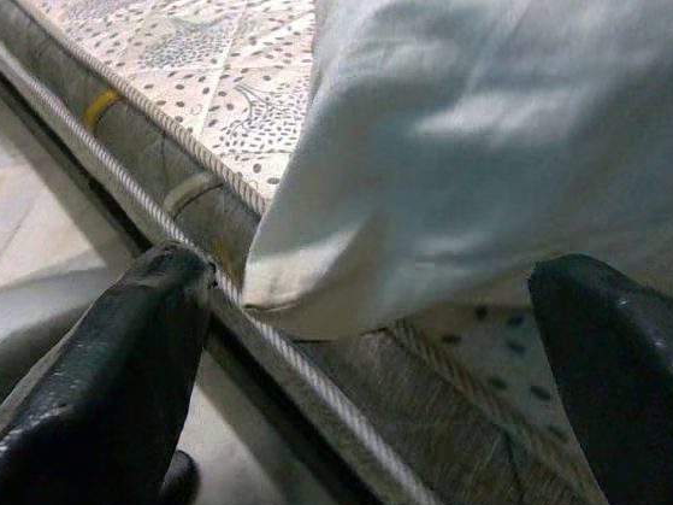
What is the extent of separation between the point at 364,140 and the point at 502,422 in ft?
0.428

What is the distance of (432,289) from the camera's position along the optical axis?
12.0 centimetres

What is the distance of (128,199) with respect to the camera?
1.405 feet

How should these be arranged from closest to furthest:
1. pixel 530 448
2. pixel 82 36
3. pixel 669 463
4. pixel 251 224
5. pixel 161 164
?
1. pixel 669 463
2. pixel 530 448
3. pixel 251 224
4. pixel 161 164
5. pixel 82 36

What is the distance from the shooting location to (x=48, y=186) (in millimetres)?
976

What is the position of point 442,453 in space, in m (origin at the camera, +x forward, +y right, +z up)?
(0.203, 0.044, -0.083)

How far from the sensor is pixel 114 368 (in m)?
0.062

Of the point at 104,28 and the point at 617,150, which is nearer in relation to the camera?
the point at 617,150

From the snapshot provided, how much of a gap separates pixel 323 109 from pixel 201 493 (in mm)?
602

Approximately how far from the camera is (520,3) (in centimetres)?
10.2

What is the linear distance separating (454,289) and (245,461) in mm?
564

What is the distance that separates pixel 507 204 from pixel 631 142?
0.028 metres

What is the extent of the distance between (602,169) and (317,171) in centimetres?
6.2

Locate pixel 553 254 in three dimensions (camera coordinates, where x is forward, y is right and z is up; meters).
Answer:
(0.117, 0.052, -0.001)

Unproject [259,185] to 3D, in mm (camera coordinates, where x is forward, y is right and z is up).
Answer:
(297, -47, 41)

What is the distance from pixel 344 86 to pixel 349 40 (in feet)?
0.050

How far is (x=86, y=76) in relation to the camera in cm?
43.2

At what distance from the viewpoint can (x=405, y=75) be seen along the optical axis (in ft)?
0.332

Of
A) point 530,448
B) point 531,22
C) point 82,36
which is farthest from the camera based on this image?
point 82,36

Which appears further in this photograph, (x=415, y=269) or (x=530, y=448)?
(x=530, y=448)

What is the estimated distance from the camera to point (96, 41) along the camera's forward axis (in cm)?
45.0

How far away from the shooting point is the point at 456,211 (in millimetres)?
111

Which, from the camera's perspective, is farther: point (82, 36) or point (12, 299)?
point (82, 36)
